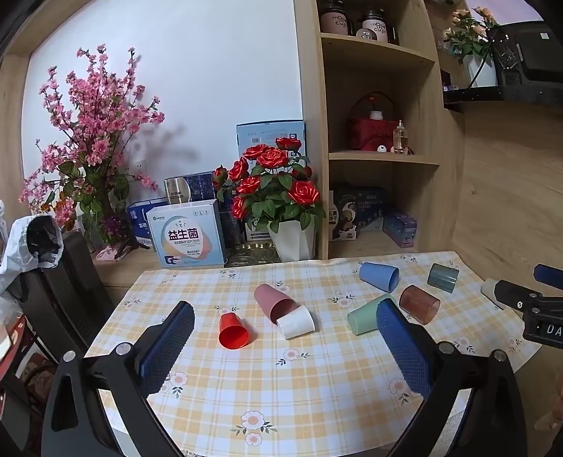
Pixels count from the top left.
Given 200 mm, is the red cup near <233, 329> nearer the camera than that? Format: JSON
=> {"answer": false}
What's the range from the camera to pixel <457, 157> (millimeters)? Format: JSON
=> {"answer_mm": 592}
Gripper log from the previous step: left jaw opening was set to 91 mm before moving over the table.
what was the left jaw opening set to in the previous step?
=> 91 mm
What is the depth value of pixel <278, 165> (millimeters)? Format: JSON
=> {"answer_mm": 536}
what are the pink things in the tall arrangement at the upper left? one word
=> Flowers
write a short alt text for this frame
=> Robot grippers face a table with a checked floral cloth and colourful cups lying on their sides, with flowers and shelves behind.
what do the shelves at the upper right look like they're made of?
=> They look like light-coloured wood or a wood-effect board.
